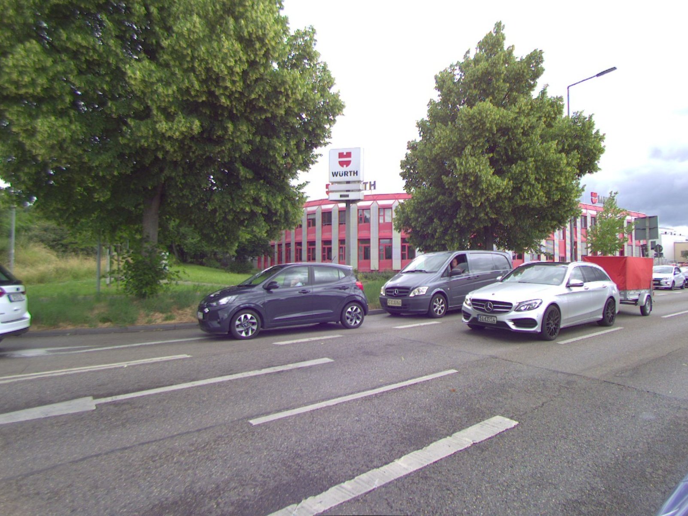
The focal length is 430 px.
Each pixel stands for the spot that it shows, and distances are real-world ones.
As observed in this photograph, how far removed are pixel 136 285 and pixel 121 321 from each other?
1.98m

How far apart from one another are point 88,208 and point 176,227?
234 centimetres

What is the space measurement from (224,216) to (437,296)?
6.59m

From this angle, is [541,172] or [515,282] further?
[541,172]

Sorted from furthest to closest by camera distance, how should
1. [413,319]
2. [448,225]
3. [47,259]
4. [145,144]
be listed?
[47,259] → [448,225] → [413,319] → [145,144]

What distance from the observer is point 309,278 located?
923 centimetres

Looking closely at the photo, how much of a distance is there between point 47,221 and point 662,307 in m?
18.4

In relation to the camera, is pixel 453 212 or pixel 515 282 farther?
pixel 453 212

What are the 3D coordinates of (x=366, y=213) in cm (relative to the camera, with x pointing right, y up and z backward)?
(236, 433, -4345)

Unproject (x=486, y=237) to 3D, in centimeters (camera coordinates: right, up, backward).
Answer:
(698, 95, -2043)

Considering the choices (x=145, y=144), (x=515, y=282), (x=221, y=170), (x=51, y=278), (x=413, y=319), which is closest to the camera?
(x=515, y=282)

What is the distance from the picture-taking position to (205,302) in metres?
8.62

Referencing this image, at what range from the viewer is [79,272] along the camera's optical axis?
87.9 ft

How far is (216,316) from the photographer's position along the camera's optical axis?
27.2ft

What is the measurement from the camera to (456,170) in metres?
16.4

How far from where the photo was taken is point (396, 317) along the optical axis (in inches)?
441

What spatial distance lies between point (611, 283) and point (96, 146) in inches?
493

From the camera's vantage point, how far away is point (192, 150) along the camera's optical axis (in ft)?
31.7

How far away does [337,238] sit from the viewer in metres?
42.1

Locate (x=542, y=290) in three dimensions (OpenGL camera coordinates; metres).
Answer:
(3.79, -0.60, -7.93)

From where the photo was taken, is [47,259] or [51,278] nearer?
[51,278]

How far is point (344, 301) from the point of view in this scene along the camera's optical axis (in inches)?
373

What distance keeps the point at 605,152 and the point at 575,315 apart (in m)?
13.0
